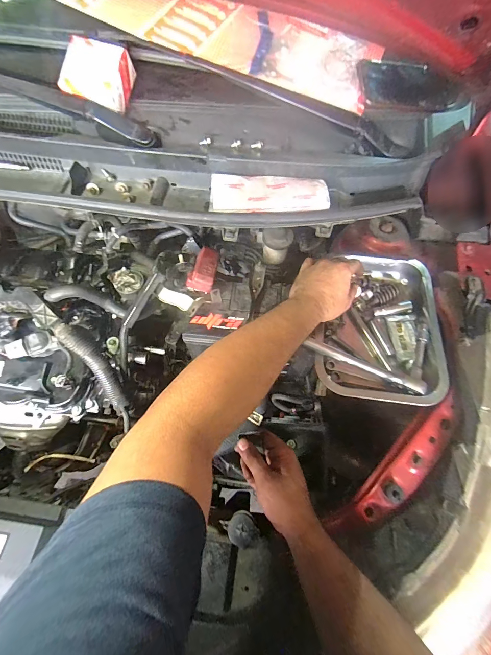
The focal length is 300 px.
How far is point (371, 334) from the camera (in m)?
0.45
